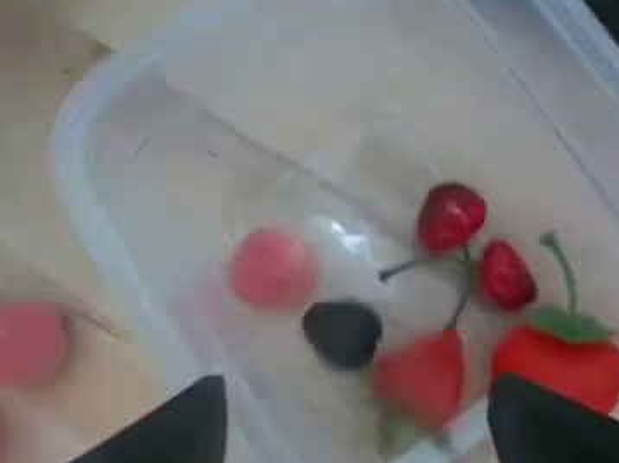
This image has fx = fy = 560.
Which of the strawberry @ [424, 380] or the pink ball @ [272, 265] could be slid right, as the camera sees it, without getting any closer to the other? the strawberry
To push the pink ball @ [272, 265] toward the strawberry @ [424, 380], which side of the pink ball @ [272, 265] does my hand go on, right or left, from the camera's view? left
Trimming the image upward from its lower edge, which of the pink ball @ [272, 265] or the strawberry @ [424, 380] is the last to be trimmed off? the pink ball
